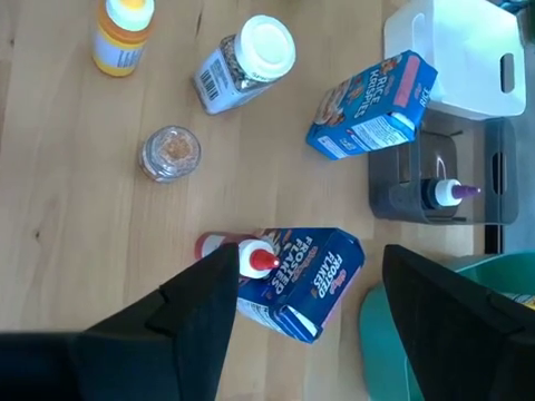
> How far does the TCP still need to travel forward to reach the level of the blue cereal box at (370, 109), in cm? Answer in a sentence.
It's 23.6 centimetres.
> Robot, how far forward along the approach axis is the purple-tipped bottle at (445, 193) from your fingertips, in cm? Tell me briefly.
25.5 centimetres more.
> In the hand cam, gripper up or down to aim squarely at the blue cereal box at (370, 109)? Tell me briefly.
Up, in its own frame.
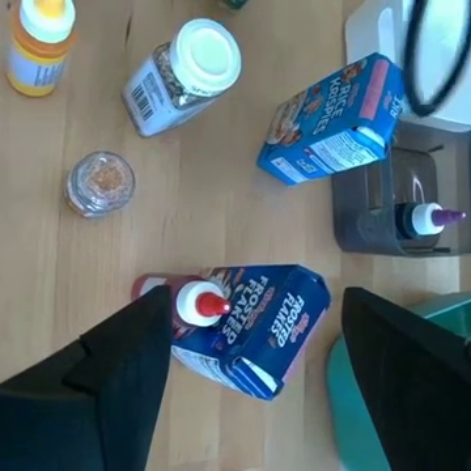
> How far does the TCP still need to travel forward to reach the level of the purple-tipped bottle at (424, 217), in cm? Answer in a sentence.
It's 25.5 centimetres.
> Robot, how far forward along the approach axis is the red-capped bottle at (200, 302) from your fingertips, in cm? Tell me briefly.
13.0 centimetres more.
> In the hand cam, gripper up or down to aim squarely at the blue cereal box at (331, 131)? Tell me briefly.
Up, in its own frame.
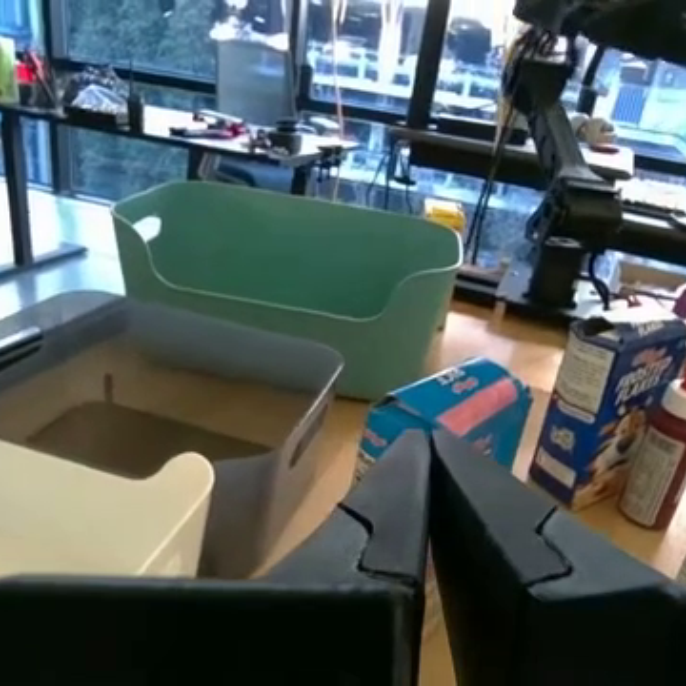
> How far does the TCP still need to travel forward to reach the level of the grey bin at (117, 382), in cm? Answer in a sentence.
It's 30.8 centimetres.
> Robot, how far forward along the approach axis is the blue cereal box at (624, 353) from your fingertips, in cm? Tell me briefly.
24.2 centimetres more.
